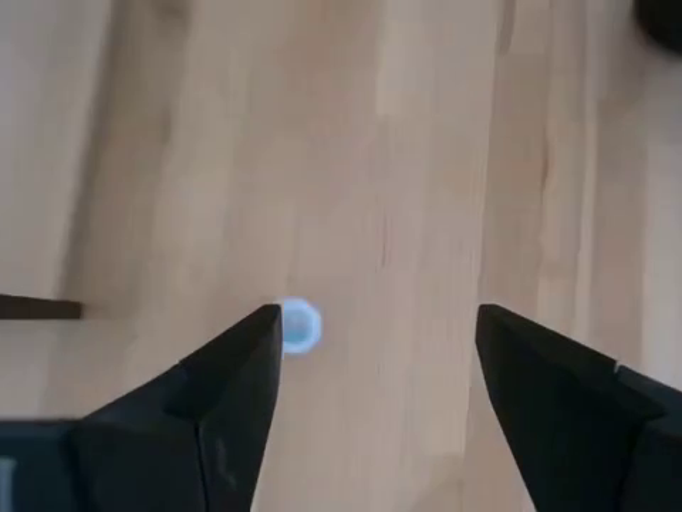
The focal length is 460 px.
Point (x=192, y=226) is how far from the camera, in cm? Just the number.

30.5

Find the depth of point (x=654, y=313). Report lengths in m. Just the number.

0.365

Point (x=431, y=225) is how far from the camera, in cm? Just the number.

33.9

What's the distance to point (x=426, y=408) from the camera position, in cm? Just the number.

31.9

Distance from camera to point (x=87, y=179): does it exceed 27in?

no

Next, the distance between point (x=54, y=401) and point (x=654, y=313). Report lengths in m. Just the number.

0.438

